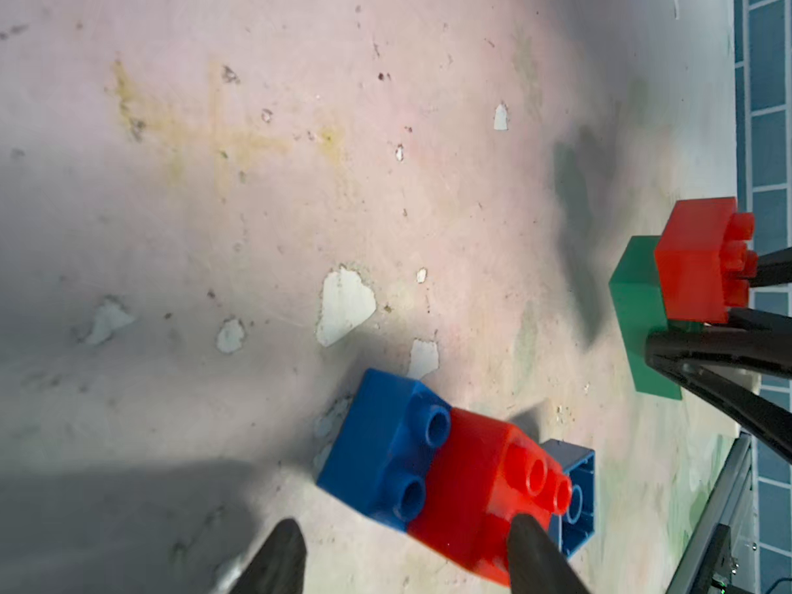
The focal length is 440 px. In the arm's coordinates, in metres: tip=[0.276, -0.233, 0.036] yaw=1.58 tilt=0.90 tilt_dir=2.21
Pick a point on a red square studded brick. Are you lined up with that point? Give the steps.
Red square studded brick: at (482, 492)
Going straight down, the gripper lands at: (384, 511)
Offset right in the picture ≈ 0.017 m
Offset up in the picture ≈ 0.003 m
Picture right, in the arm's axes = (cos(yaw), sin(yaw)) = (cos(1.58), sin(1.58)) = (-0.009, 1.000)
Picture up, in the arm's axes = (-sin(yaw), cos(yaw)) = (-1.000, -0.009)
Move = offset right * picture right + offset up * picture up = 0.017 * (-0.009, 1.000) + 0.003 * (-1.000, -0.009) = (-0.003, 0.017) m
Goal = tip + move = (0.276, -0.233) + (-0.003, 0.017) = (0.273, -0.216) m
Length of the move = sqrt((-0.003)^2 + 0.017^2) = 0.017 m
Lined up (within 0.02 m)? 0.017 < 0.02, so yes
